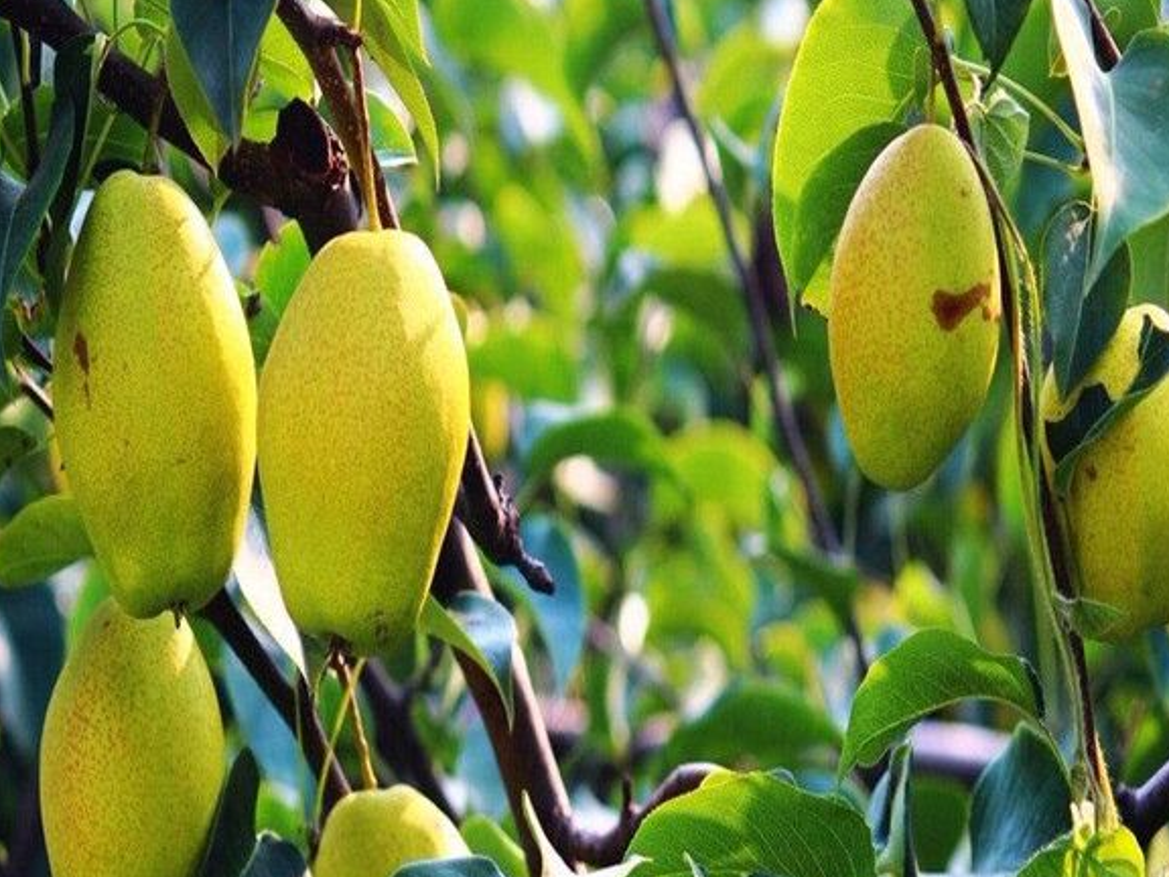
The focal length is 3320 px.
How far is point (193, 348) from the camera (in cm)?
85.6
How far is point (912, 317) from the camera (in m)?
0.88
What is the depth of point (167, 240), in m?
0.87
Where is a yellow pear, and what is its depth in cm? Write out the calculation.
Location: (157, 394)
Edges: (136, 175), (169, 605)
Span in pixels = sqrt((169 - 136)**2 + (605 - 175)**2) = 431 px
Real span ~ 11.2 cm
Depth = focal length * real span / span in pixels = 3320 * 11.2 / 431 = 86.3 cm
